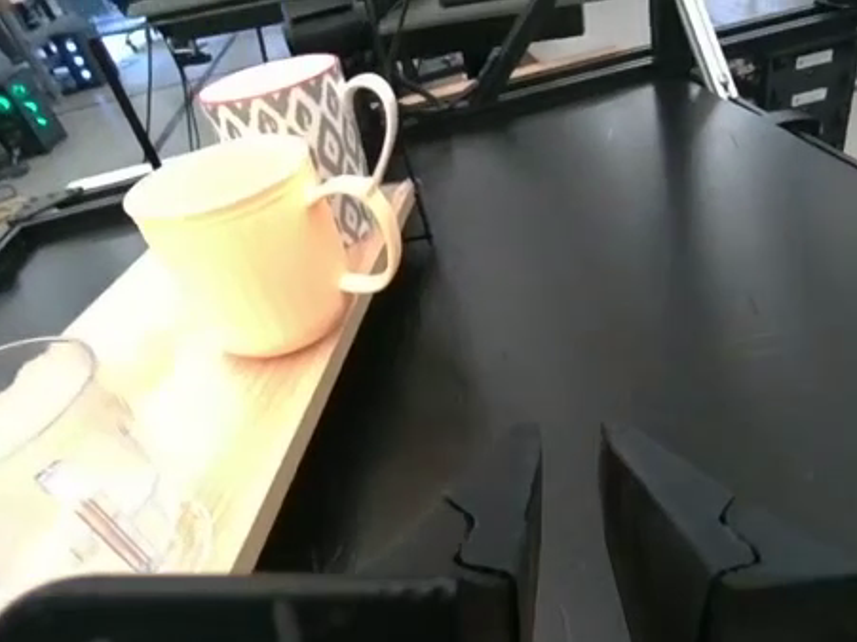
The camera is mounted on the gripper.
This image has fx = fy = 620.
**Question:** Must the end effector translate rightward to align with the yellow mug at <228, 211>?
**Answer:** no

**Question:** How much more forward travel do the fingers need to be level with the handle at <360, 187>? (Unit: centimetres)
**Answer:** Approx. 18.7 centimetres.

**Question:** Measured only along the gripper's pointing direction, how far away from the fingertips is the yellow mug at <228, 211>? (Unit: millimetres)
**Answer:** 165 millimetres or so.

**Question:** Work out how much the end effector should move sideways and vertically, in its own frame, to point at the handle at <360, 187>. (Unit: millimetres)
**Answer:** It's 80 millimetres left and 28 millimetres up in the gripper's frame.

